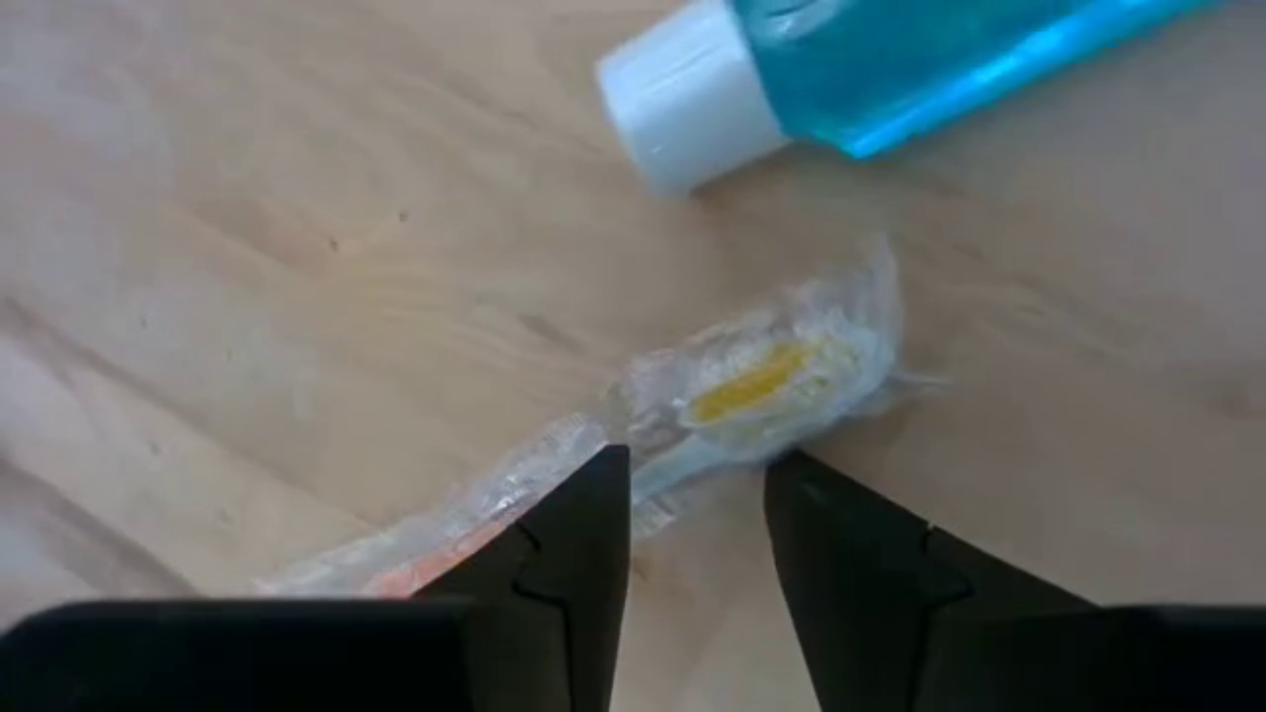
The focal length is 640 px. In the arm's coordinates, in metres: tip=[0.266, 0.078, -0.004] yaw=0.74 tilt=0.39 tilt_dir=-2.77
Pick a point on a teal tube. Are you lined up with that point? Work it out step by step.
Teal tube: at (893, 72)
Spot straight below the gripper: (697, 469)
Offset right in the image ≈ 0.026 m
Offset up in the image ≈ 0.059 m
Image right, in the arm's axes = (cos(yaw), sin(yaw)) = (cos(0.74), sin(0.74)) = (0.738, 0.674)
Image up, in the arm's axes = (-sin(yaw), cos(yaw)) = (-0.674, 0.738)
Move = offset right * image right + offset up * image up = 0.026 * (0.738, 0.674) + 0.059 * (-0.674, 0.738) = (-0.021, 0.061) m
Target = tip + move = (0.266, 0.078) + (-0.021, 0.061) = (0.245, 0.139) m
Distance to move = sqrt((-0.021)^2 + 0.061^2) = 0.065 m
Lined up (within 0.02 m)? 0.065 >= 0.02, so no
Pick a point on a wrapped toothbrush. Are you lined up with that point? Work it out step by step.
Wrapped toothbrush: at (762, 376)
Spot straight below the gripper: (697, 469)
Offset right in the image ≈ 0.011 m
Offset up in the image ≈ 0.017 m
Image right, in the arm's axes = (cos(yaw), sin(yaw)) = (cos(0.74), sin(0.74)) = (0.738, 0.674)
Image up, in the arm's axes = (-sin(yaw), cos(yaw)) = (-0.674, 0.738)
Move = offset right * image right + offset up * image up = 0.011 * (0.738, 0.674) + 0.017 * (-0.674, 0.738) = (-0.003, 0.020) m
Target = tip + move = (0.266, 0.078) + (-0.003, 0.020) = (0.263, 0.098) m
Distance to move = sqrt((-0.003)^2 + 0.020^2) = 0.02022 m
Lined up (within 0.02 m)? 0.02022 >= 0.02, so no
